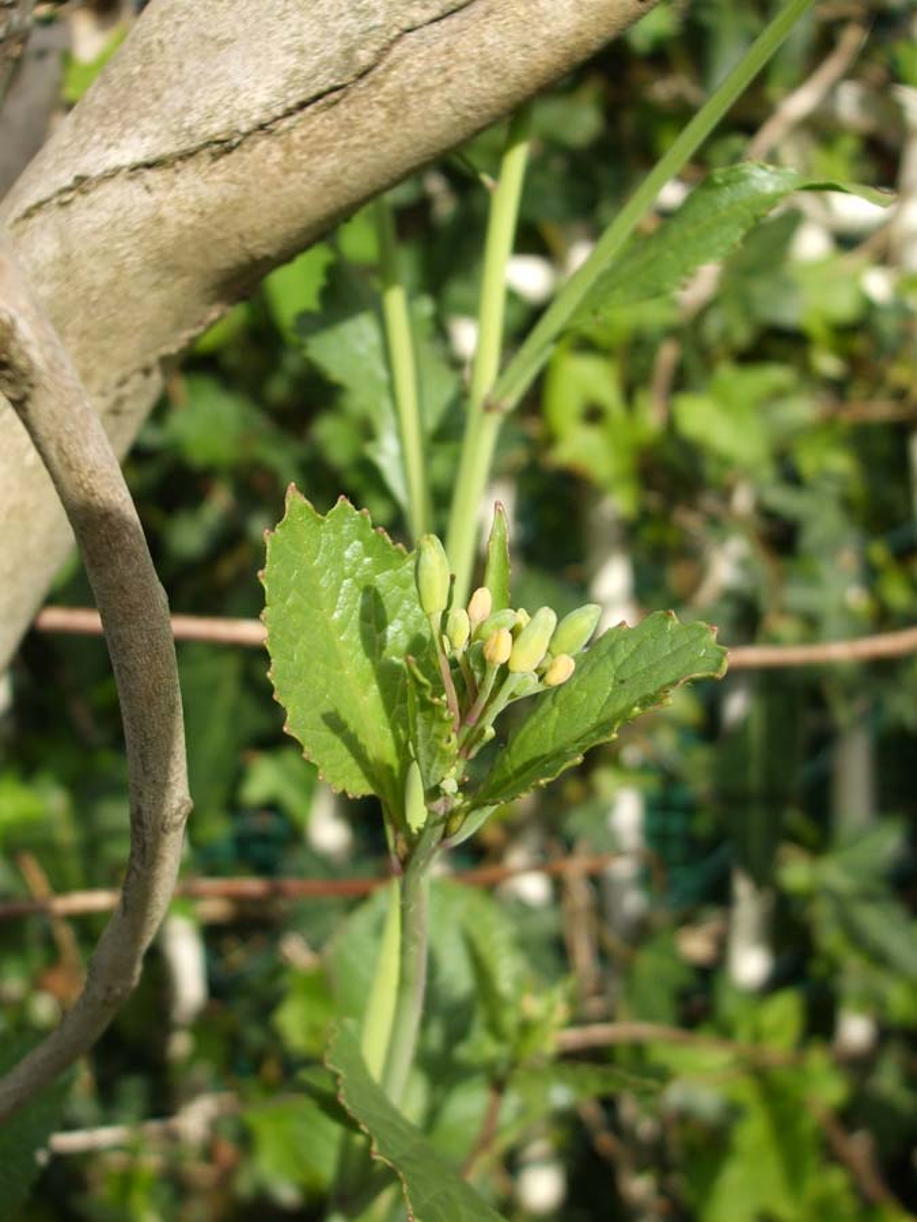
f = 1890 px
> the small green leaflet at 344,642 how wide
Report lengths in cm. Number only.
1.9
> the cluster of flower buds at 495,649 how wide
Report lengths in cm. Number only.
2.0
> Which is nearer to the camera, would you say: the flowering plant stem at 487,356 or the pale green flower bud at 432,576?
pale green flower bud
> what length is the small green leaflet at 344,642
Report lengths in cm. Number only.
4.1
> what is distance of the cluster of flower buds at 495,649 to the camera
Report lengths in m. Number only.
0.215
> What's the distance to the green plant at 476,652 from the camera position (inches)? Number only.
8.8
